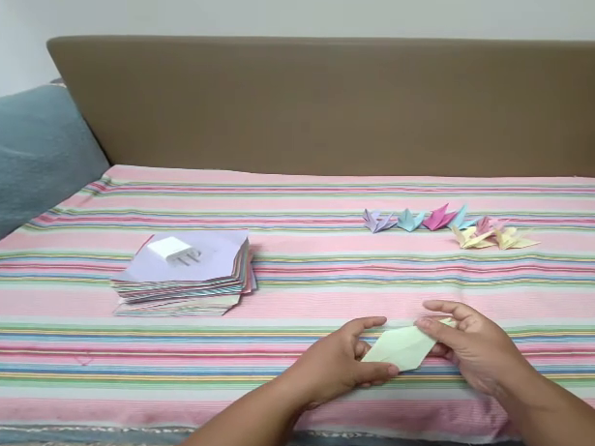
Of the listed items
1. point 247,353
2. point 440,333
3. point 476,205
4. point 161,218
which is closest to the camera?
point 440,333

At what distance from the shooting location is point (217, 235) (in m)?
0.487

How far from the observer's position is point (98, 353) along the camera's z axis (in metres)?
0.396

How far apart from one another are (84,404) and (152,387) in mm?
75

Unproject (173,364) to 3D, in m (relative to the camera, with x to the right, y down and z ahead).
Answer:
(-0.137, 0.211, 0.360)

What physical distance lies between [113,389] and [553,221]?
29.66 inches

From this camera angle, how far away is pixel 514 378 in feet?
0.683

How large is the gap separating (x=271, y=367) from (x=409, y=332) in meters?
0.160

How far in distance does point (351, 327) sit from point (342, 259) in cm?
20.2

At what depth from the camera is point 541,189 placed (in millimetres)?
653

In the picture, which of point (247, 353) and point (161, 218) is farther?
point (161, 218)

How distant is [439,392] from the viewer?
278mm

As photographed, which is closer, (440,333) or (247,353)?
(440,333)

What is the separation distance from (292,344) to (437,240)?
13.06 inches

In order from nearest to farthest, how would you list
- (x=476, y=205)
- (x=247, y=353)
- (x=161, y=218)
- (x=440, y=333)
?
1. (x=440, y=333)
2. (x=247, y=353)
3. (x=476, y=205)
4. (x=161, y=218)

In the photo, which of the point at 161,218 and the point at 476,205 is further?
the point at 161,218

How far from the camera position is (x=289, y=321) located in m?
0.384

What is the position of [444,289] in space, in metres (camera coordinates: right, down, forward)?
(0.209, 0.125, 0.400)

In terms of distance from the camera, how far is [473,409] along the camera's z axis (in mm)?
266

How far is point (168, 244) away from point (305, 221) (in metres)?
0.243

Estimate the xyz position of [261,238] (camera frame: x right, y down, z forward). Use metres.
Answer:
(-0.059, 0.038, 0.566)

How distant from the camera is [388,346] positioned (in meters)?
0.288

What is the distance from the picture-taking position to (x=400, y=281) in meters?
0.424
